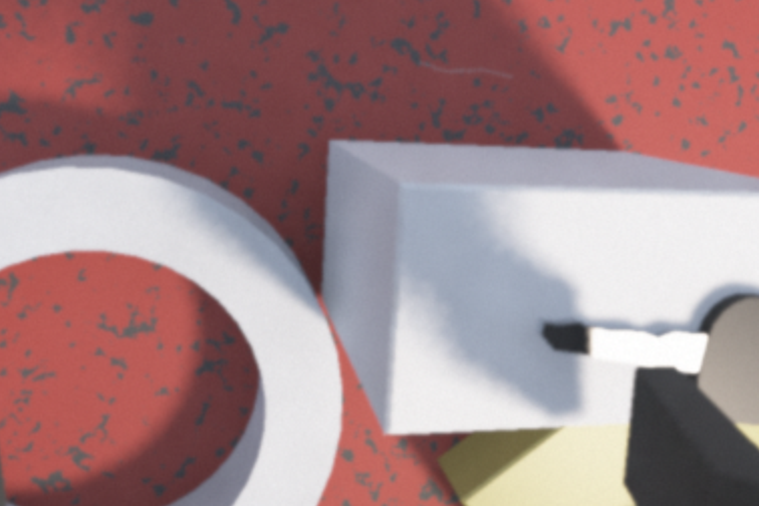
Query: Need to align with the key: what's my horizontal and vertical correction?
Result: right 6.7 centimeters and up 0.5 centimeters
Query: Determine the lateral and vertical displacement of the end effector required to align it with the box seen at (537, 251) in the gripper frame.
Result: right 3.5 centimeters and up 2.4 centimeters
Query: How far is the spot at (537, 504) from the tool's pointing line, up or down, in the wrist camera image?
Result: down 6.2 centimeters
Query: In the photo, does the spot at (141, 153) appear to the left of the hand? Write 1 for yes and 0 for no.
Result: 1
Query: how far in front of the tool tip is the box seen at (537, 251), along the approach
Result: around 1.4 centimeters
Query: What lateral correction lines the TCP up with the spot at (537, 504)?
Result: right 5.2 centimeters
